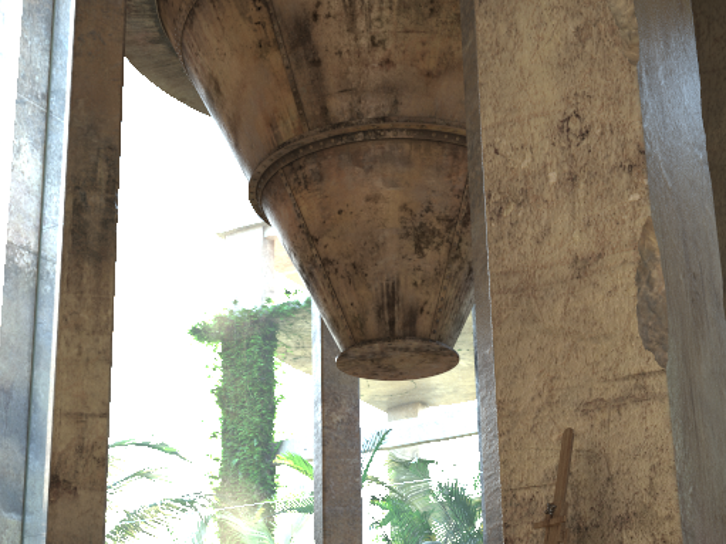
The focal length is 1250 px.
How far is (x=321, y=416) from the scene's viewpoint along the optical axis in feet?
32.8

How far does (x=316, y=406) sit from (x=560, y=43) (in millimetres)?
5850

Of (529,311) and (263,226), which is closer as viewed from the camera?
(529,311)

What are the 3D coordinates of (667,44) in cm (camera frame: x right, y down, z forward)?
(124, -92, 520)

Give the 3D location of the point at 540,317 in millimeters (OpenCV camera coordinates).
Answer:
(638, 165, 4479)

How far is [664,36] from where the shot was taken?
204 inches

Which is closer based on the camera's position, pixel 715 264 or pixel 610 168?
pixel 610 168

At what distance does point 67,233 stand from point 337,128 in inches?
70.9

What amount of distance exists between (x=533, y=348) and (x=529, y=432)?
0.31m

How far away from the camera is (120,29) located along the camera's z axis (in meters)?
8.46

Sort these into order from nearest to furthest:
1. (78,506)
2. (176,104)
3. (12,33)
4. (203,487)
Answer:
(78,506), (12,33), (203,487), (176,104)

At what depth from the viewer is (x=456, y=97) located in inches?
313

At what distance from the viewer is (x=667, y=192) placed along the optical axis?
4.70 metres

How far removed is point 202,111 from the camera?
34.7 ft

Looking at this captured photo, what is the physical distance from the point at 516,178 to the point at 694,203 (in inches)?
33.9

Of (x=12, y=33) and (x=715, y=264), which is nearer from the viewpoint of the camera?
(x=715, y=264)

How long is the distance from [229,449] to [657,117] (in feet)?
133

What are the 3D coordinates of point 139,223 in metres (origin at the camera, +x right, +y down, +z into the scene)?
(-4.61, -0.98, 26.09)

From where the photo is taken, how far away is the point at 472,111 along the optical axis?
269 inches

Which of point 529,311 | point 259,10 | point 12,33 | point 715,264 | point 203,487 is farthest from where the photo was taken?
point 203,487

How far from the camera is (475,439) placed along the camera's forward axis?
23394 mm

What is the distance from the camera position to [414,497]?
44.7m

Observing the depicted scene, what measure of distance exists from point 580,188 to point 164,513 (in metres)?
35.8
